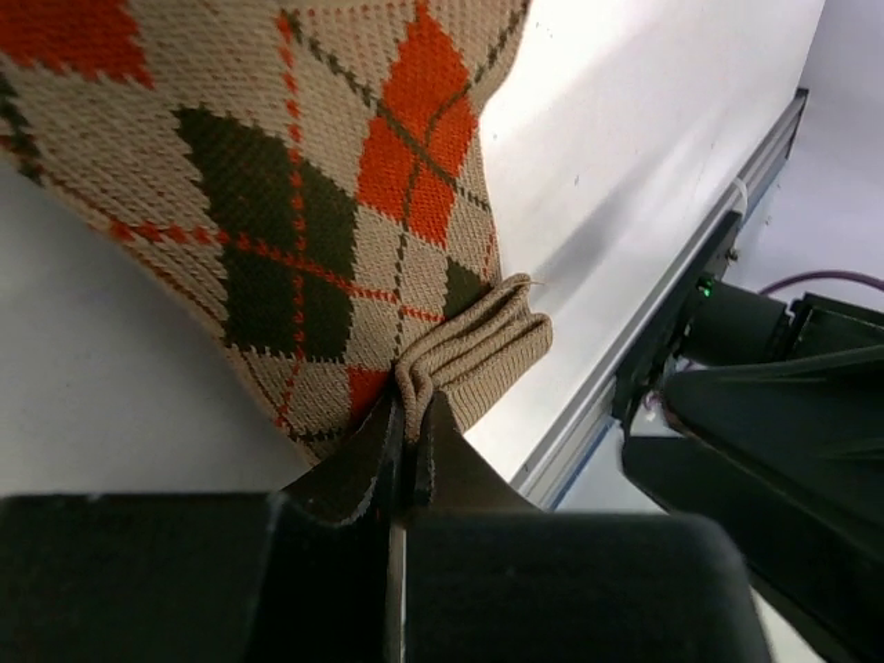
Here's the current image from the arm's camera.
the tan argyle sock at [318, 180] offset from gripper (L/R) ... 0.014 meters left
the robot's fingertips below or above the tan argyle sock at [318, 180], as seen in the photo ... below
